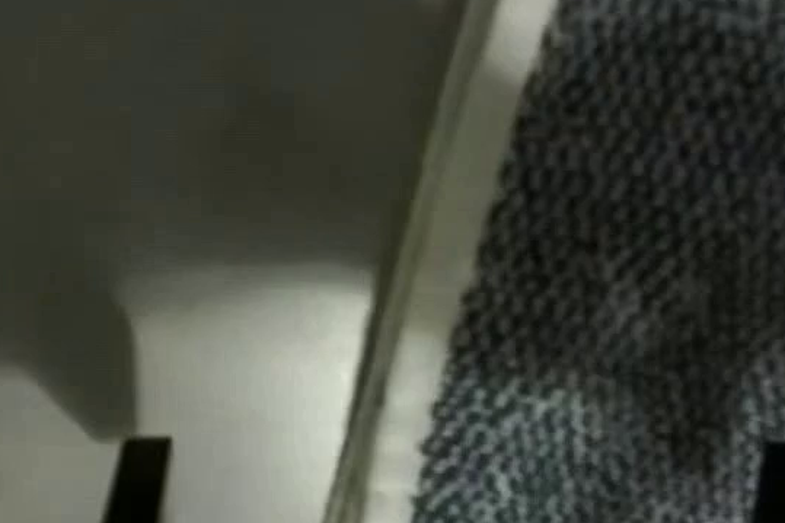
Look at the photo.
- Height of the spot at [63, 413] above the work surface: 0 mm
